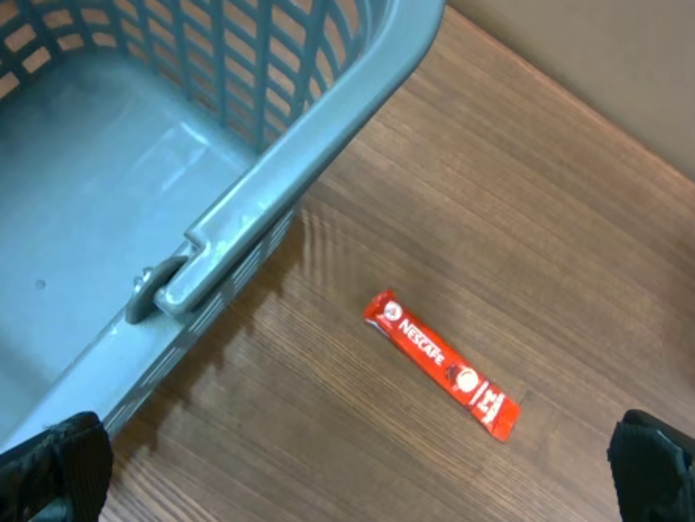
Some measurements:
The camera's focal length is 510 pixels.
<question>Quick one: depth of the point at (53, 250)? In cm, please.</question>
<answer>38.2 centimeters.</answer>
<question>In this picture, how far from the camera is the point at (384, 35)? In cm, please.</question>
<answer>16.6 centimeters.</answer>
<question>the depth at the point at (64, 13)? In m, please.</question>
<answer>0.375 meters.</answer>
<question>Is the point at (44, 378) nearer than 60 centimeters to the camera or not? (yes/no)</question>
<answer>Yes.</answer>
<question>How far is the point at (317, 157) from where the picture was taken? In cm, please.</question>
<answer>14.6 centimeters.</answer>
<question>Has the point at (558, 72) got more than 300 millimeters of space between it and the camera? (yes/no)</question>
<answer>Yes.</answer>
